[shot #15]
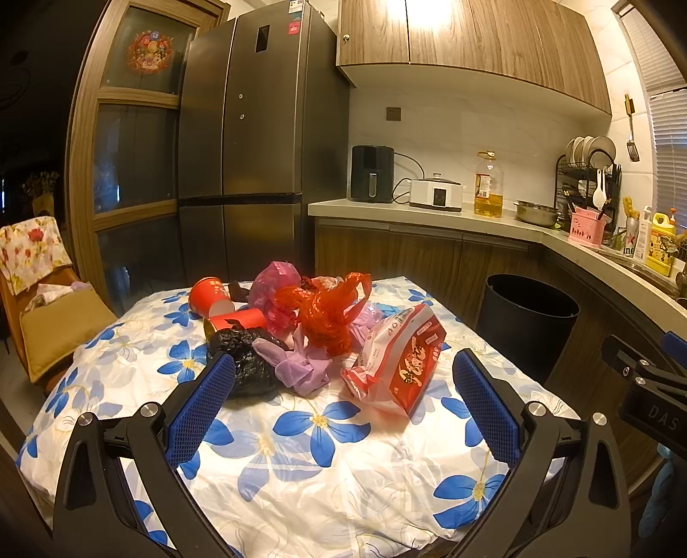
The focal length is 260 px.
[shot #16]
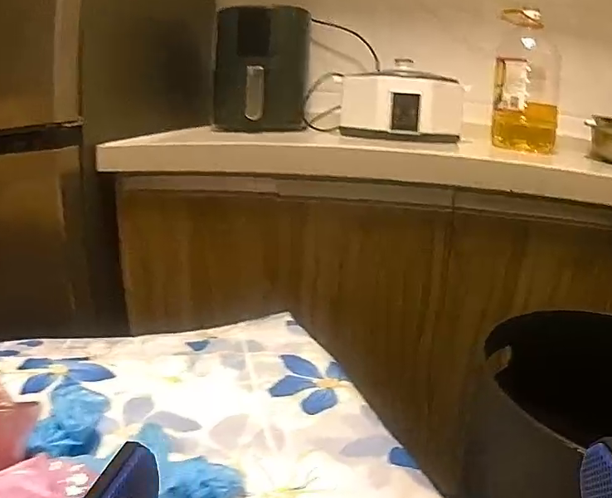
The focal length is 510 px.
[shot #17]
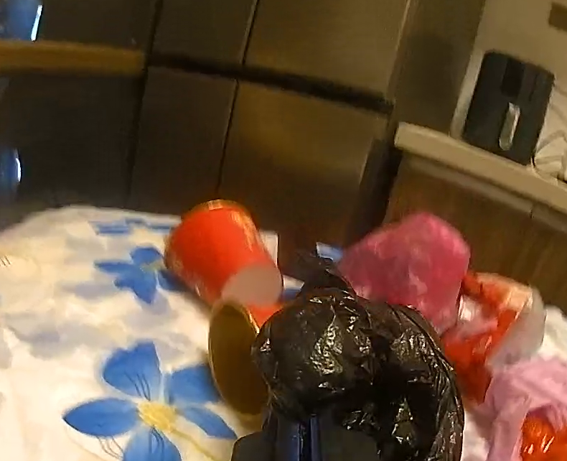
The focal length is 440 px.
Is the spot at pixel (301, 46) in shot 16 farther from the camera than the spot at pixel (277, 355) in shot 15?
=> yep
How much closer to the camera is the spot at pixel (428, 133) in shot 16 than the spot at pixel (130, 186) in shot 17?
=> 10.5 in
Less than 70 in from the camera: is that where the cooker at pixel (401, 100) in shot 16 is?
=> yep
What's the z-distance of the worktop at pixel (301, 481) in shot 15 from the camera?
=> 7.4 in
